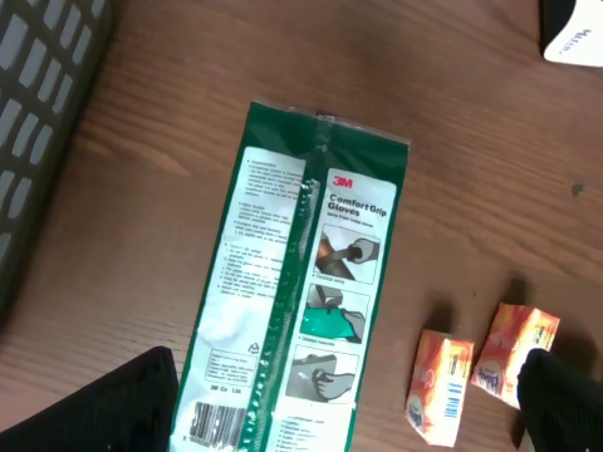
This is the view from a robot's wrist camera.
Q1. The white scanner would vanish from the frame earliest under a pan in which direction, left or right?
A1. Left

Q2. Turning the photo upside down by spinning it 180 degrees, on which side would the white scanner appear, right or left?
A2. Left

